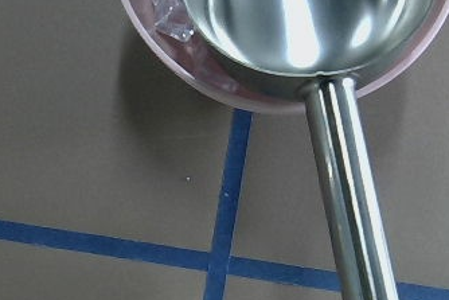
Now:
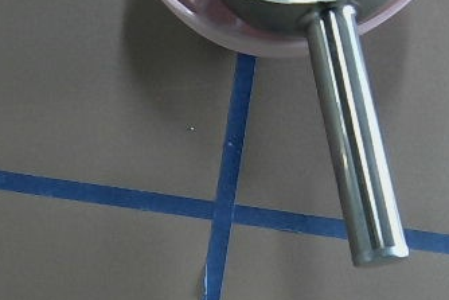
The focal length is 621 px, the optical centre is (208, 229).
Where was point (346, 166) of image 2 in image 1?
[344, 243]
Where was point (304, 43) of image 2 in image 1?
[303, 109]
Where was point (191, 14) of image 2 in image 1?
[187, 73]
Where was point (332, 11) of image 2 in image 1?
[332, 83]
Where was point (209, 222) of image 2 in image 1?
[203, 274]
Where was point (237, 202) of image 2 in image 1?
[232, 253]
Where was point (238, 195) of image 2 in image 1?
[234, 247]
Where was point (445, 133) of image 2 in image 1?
[443, 186]
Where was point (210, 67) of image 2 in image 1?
[206, 116]
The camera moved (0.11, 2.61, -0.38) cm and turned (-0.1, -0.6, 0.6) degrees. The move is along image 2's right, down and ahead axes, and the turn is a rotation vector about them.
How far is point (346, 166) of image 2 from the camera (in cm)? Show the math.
Match in image 1: (344, 243)
Lens distortion: small
Without the rotation = (344, 243) rotated by (0.1, 0.6, -0.6) degrees = (351, 240)
Shift in y = 240 - 166 = 74 px
Pixels from centre = 240 - 229 = 11 px
Depth = (focal length * move down - pixels from centre * move ahead) / shift = (621 * 2.61 - 11 * (-0.38)) / 74 = (1620.81 - (-4.18)) / 74 = 1624.99 / 74 = 22.0 cm
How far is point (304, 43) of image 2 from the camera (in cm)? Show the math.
Match in image 1: (303, 109)
Lens distortion: small
Without the rotation = (303, 109) rotated by (0.1, 0.6, -0.6) degrees = (308, 107)
Shift in y = 107 - 43 = 64 px
Pixels from centre = 107 - 229 = -122 px
Depth = (focal length * move down - pixels from centre * move ahead) / shift = (621 * 2.61 - (-122) * (-0.38)) / 64 = (1620.81 - 46.36) / 64 = 1574.45 / 64 = 24.6 cm
